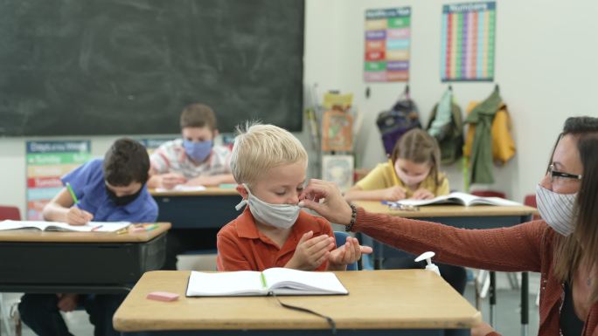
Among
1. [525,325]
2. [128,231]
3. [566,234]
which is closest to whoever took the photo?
[566,234]

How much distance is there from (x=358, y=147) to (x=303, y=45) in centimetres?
105

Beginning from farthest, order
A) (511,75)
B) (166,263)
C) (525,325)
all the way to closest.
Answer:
(511,75)
(166,263)
(525,325)

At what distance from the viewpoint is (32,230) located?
2846 millimetres

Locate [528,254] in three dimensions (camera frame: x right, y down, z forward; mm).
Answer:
(676, 255, 2059)

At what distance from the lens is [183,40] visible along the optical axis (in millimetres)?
5598

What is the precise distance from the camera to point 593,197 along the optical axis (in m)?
1.73

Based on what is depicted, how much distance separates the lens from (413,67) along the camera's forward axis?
5992 mm

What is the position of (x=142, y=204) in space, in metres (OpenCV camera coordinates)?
(-0.73, 0.17, 3.25)

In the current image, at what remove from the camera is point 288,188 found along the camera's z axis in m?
2.04

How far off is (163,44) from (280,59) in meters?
1.09

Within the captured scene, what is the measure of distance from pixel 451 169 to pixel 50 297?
3.64m

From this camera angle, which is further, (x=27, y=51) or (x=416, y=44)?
(x=416, y=44)

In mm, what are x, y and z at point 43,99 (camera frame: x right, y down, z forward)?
(-1815, -490, 4957)

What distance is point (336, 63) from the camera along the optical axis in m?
6.45

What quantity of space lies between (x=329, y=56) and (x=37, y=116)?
2.68 meters

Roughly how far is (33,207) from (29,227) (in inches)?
85.0

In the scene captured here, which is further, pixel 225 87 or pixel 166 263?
pixel 225 87

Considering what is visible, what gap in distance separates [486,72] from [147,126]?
8.89 feet

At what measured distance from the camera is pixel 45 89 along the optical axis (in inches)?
195

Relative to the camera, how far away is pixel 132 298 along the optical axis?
60.9 inches

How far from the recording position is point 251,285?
1.59m

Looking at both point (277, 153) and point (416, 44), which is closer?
point (277, 153)
